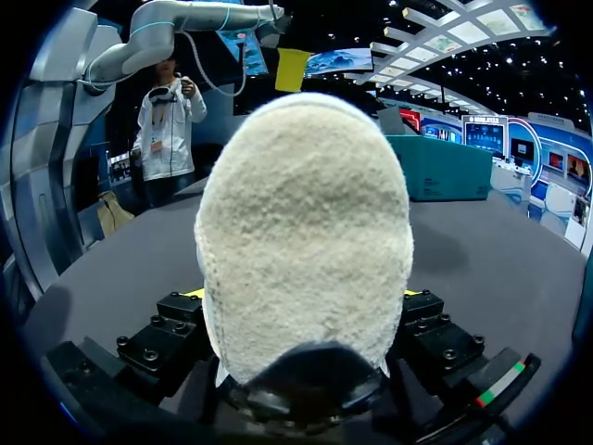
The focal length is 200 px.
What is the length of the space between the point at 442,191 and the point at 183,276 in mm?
494

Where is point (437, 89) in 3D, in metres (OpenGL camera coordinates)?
(4.538, 4.096, -4.322)

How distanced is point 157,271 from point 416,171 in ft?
1.56

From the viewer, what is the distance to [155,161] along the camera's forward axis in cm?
99.5

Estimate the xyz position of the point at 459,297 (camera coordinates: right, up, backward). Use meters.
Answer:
(0.139, -0.073, -0.118)

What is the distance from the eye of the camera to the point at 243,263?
46 millimetres

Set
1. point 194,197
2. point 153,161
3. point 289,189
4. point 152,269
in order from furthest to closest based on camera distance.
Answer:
point 153,161, point 194,197, point 152,269, point 289,189

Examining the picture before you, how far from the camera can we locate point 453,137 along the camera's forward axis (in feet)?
15.30

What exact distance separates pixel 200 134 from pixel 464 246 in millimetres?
2839

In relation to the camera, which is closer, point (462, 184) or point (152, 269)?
point (152, 269)

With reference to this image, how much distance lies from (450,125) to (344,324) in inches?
288.63

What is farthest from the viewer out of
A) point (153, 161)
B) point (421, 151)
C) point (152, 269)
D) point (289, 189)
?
point (153, 161)

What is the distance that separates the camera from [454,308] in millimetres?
109

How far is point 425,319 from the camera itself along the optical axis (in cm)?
6.5

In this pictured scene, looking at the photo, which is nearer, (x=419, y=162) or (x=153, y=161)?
(x=419, y=162)

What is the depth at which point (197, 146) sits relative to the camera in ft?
7.57

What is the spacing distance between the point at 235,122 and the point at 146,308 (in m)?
2.61

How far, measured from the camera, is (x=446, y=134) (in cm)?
467.5

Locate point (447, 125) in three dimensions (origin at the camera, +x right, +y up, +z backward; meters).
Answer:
(4.782, 2.864, -4.613)

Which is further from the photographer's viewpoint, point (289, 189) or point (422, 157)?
point (422, 157)

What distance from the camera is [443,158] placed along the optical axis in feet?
1.09

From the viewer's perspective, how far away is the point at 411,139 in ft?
1.17

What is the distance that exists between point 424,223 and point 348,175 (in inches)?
11.39
